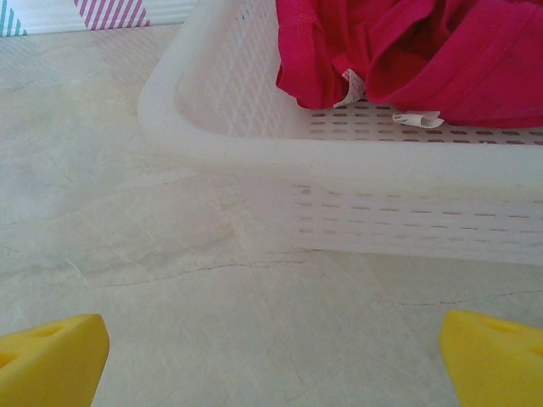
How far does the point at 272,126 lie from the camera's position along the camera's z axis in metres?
0.205

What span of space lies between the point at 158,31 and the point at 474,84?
361 mm

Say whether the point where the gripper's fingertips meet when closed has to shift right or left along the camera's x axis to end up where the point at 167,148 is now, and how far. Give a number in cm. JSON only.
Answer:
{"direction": "left", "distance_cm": 3.1}

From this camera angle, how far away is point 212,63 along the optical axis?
136 mm

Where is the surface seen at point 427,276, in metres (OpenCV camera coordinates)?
(0.082, 0.037, 0.170)

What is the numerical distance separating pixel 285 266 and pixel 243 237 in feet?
0.105

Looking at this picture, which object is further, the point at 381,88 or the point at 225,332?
the point at 381,88

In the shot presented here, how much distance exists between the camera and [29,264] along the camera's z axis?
202 millimetres

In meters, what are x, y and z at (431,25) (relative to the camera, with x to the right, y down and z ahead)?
(0.098, -0.107, 0.196)

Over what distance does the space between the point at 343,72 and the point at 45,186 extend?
9.16 inches

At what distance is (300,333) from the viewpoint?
15.9 centimetres

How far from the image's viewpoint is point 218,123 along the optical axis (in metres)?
0.137

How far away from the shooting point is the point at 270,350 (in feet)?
0.511

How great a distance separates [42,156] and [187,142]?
237mm

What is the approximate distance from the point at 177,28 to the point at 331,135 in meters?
0.275

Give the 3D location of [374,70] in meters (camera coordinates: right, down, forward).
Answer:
(0.067, -0.084, 0.207)

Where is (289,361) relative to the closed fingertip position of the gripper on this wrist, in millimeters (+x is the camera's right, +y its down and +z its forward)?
(9, 37, 59)

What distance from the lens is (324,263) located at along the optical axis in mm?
181

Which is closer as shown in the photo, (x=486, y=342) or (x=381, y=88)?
(x=486, y=342)

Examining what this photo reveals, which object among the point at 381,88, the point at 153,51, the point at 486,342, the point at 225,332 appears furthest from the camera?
the point at 153,51

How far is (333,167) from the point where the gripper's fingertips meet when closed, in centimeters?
4.8

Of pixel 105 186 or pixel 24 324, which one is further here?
pixel 105 186

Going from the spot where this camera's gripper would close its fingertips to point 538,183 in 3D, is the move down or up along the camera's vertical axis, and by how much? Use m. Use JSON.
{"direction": "up", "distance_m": 0.040}

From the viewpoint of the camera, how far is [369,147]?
0.093 meters

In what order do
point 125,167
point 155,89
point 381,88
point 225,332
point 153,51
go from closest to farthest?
point 155,89 < point 225,332 < point 381,88 < point 125,167 < point 153,51

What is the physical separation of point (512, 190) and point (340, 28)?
0.614 feet

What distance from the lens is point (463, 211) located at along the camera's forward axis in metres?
0.129
